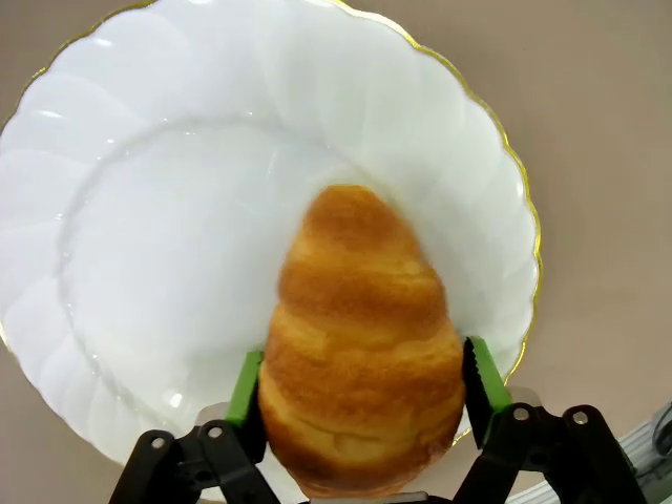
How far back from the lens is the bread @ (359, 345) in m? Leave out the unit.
0.097
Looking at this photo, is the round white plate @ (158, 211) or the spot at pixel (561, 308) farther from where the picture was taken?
spot at pixel (561, 308)
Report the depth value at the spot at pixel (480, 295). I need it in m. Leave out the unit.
0.124
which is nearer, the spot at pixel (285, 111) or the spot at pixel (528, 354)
spot at pixel (285, 111)
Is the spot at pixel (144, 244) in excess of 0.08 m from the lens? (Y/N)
Y
